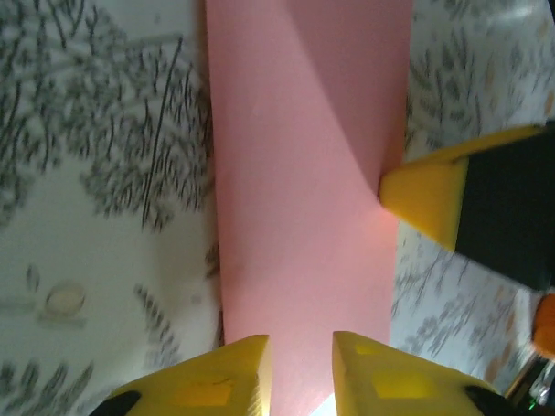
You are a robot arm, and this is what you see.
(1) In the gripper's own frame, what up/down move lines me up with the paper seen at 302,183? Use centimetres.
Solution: up by 2.9
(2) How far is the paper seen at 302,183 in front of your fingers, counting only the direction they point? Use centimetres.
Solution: 4.8
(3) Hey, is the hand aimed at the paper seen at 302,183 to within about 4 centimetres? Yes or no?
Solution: Yes.
